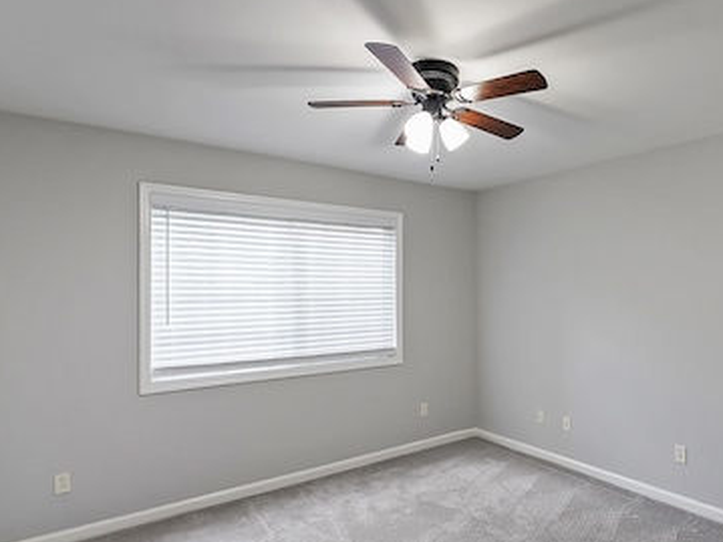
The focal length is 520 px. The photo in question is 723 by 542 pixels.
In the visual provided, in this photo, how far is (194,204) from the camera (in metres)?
3.81

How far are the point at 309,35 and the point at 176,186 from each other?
1.89 metres

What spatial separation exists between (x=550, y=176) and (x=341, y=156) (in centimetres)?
172

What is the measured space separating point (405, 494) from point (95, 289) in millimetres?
2399

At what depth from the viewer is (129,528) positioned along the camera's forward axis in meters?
3.45

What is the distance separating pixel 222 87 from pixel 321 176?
1.53m

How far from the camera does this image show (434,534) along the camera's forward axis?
299cm

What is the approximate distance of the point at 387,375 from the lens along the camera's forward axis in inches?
177

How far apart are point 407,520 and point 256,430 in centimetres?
132

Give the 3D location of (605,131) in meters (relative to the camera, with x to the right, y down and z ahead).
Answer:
(1.52, -0.86, 3.05)

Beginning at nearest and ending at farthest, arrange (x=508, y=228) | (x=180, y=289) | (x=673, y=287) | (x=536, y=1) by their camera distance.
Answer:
(x=536, y=1), (x=673, y=287), (x=180, y=289), (x=508, y=228)

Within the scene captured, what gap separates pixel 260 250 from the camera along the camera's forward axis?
4065 mm

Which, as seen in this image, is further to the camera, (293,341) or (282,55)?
(293,341)

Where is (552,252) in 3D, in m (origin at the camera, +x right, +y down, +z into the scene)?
(1.62, -0.15, 4.13)

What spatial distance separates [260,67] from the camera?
2514 mm

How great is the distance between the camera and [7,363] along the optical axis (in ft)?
10.7

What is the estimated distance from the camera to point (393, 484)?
384 cm

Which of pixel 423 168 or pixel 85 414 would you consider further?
pixel 423 168

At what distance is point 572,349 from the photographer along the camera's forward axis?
3.91 metres

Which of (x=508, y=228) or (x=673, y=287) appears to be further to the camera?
(x=508, y=228)

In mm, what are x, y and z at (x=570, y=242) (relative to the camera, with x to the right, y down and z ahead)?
(1709, -227, 3968)

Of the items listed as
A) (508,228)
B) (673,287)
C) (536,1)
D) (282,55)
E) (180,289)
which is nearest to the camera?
(536,1)

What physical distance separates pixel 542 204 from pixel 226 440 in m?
3.06
